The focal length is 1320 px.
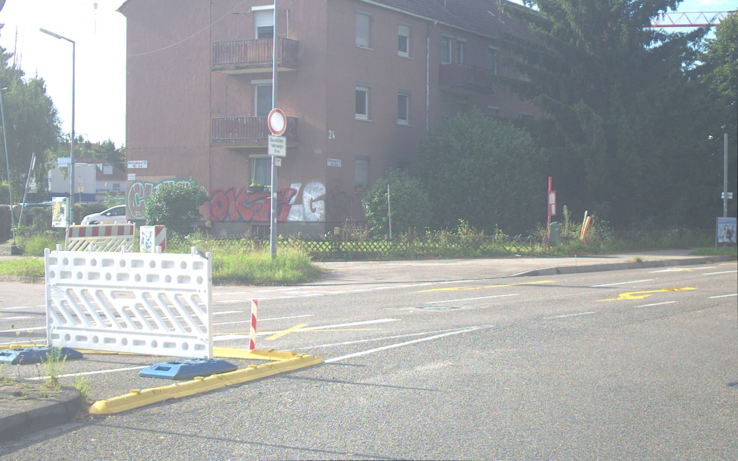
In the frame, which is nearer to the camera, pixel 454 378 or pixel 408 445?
pixel 408 445

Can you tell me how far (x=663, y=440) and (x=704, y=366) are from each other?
4.70 metres

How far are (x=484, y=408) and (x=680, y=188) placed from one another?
144 ft

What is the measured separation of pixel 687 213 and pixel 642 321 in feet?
111

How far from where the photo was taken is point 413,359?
13.4 metres

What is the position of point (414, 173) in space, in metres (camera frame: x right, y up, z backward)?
(1.72, 1.85, -46.92)

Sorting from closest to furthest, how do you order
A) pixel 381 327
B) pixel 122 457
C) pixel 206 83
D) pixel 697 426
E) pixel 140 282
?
pixel 122 457
pixel 697 426
pixel 140 282
pixel 381 327
pixel 206 83

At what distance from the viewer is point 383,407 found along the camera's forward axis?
33.3 ft

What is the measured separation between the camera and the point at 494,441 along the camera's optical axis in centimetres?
870

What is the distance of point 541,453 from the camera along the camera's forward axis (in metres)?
8.21

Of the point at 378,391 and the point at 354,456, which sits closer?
the point at 354,456

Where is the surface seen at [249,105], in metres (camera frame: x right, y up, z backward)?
(-4.46, 4.54, -50.08)

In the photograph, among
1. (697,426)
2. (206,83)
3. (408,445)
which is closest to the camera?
(408,445)

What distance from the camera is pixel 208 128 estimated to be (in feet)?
167

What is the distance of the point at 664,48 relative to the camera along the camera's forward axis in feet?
173

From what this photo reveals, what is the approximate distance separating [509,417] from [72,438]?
10.5 ft

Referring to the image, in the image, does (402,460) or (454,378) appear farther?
(454,378)

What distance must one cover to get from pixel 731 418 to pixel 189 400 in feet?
13.5

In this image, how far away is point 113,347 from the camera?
1267 centimetres

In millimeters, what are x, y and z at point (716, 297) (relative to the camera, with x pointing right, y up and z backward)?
(6338, -1285, -23863)

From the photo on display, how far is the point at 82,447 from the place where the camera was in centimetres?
809

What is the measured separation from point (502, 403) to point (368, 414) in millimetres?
1348

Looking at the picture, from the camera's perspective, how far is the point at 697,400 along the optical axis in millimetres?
10699
